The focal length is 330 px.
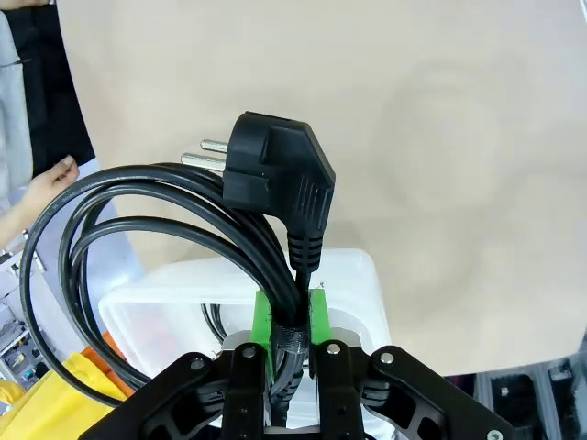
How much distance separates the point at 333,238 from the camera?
1.119ft

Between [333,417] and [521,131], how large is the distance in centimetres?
28.3

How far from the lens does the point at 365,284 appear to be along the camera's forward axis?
262mm

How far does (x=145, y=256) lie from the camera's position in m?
0.449

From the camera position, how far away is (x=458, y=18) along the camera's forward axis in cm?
21.6

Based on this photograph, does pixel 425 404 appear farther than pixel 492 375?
No

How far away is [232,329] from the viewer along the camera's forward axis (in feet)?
1.395

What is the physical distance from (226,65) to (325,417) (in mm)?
312

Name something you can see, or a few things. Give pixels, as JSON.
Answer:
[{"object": "coiled thick black power cable", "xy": [274, 180]}]

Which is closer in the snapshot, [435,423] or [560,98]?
[435,423]

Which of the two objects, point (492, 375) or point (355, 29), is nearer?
point (355, 29)

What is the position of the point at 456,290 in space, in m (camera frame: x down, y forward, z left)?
(0.068, 0.320, -0.173)

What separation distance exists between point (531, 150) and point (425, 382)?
25.8 cm

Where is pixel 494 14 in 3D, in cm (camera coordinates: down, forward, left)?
(-17.9, 20.2, -17.0)

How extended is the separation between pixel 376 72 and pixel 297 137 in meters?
0.202

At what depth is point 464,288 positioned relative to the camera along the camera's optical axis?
316mm

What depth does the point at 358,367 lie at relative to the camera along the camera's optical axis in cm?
10.1

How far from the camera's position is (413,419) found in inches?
3.47
